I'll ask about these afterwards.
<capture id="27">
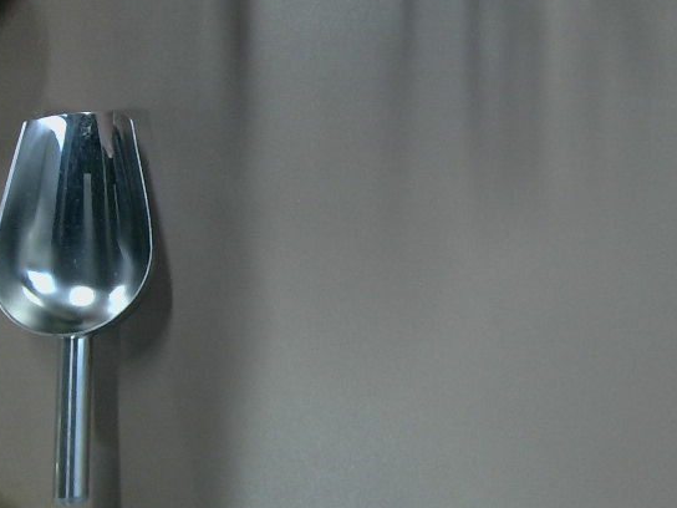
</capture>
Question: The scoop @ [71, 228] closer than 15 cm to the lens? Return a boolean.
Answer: False

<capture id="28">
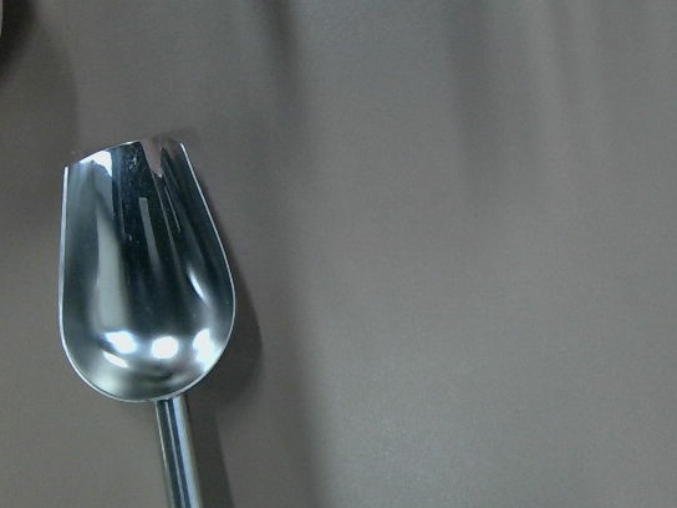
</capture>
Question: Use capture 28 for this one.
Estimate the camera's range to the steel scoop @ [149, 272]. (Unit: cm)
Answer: 32.4 cm

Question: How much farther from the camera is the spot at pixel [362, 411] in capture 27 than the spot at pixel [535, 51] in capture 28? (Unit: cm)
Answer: 6.0 cm

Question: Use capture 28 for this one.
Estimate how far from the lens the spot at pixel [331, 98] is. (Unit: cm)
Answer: 33.5 cm

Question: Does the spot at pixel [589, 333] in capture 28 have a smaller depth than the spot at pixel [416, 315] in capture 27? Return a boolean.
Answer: True

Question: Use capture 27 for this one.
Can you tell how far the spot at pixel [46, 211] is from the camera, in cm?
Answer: 36.2 cm

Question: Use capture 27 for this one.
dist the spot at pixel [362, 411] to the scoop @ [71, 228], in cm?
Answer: 21.9 cm

